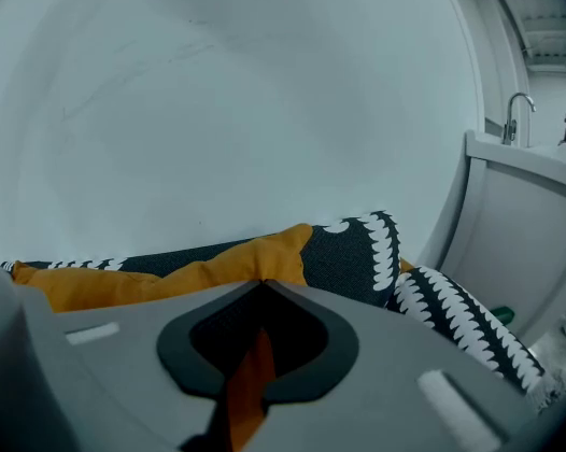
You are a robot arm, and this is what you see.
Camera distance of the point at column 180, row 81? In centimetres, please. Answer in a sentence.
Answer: From the lens, the point at column 180, row 81 is about 16.1 cm away.
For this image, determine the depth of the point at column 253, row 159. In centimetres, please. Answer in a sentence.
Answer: The estimated depth of the point at column 253, row 159 from the camera is 23.7 cm.
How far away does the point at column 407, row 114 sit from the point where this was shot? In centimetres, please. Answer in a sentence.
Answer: From where the picture was taken, the point at column 407, row 114 is about 24.1 cm away.
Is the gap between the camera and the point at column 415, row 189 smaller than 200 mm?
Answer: no
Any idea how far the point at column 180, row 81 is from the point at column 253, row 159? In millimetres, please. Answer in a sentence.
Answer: The real-world distance between the point at column 180, row 81 and the point at column 253, row 159 is approximately 175 mm.
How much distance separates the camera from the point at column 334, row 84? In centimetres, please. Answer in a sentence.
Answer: The depth of the point at column 334, row 84 is 20.4 cm.
